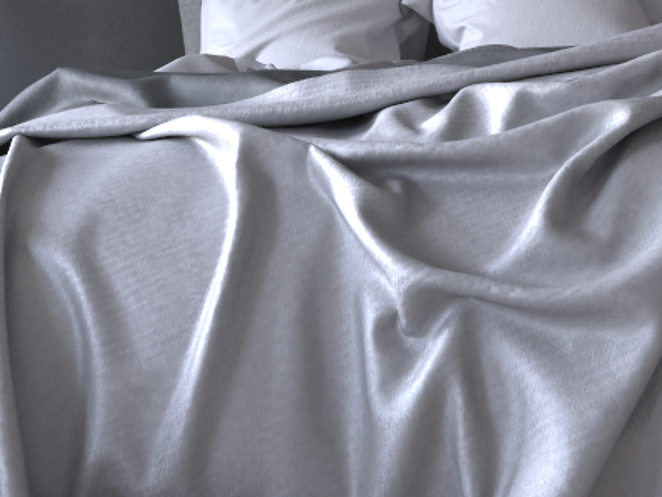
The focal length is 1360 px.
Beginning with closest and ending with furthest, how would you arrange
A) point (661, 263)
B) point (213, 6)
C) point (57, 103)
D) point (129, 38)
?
point (661, 263)
point (57, 103)
point (213, 6)
point (129, 38)

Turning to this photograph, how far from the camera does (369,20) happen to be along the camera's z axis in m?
4.10

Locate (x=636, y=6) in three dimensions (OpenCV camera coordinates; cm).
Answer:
(89, -71, 393)

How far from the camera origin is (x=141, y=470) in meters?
1.99

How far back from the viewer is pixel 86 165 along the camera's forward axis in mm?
2337

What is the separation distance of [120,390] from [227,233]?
0.29 meters

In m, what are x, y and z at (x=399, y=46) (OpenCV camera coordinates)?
(0.22, -0.65, 4.38)

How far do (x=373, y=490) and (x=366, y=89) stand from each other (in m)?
0.83

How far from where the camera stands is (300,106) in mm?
2355

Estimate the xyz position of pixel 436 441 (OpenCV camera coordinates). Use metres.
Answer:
(0.15, 0.27, 1.93)

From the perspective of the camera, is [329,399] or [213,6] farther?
[213,6]

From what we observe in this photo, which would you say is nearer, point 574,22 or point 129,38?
point 574,22

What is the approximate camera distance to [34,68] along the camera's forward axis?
4961 mm

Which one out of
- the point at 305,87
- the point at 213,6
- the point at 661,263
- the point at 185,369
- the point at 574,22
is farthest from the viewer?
the point at 213,6

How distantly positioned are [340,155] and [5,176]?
0.57 m

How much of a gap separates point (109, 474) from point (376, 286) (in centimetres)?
48

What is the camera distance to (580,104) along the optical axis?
213 cm

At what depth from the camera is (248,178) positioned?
2108mm

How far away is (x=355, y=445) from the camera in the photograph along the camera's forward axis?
199 centimetres

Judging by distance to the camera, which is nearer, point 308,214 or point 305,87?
point 308,214

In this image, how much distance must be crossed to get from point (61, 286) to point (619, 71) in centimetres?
94

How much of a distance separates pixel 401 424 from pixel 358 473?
0.12 meters

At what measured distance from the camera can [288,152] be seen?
212cm
